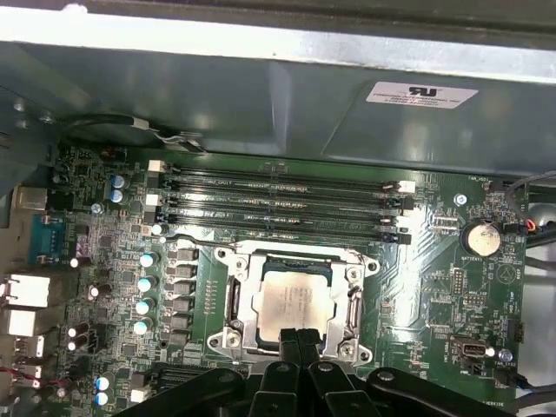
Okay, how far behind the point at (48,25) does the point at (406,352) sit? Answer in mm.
144 mm
